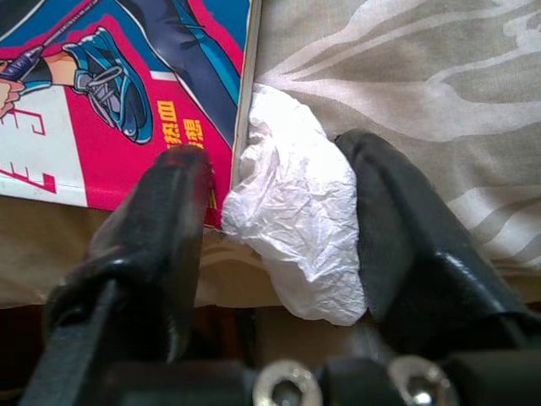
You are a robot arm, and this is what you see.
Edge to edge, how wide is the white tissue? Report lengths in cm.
It's about 3.7 centimetres across.

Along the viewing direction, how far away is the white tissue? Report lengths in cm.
Looks like 8.7 centimetres.

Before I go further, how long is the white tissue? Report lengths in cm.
6.7 centimetres end to end.

